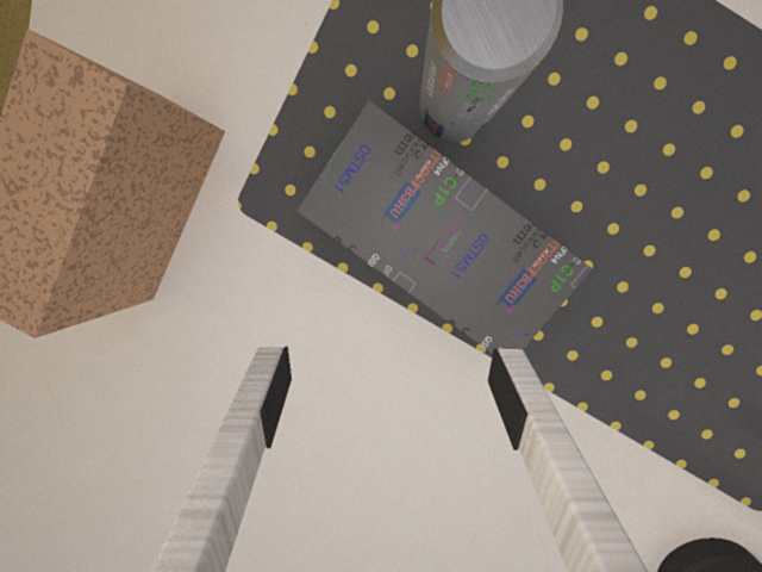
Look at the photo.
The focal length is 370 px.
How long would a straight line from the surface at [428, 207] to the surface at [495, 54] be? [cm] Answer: 12 centimetres
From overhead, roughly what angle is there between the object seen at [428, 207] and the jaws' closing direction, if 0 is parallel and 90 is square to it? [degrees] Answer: 35 deg
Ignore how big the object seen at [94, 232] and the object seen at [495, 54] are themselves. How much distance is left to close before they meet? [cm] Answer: 15 centimetres
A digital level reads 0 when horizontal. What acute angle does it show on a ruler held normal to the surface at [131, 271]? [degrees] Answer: 0 deg
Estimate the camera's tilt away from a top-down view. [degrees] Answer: 11 deg
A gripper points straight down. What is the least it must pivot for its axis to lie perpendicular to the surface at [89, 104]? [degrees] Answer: 0 deg
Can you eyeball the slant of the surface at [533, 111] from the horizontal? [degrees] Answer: 0 deg
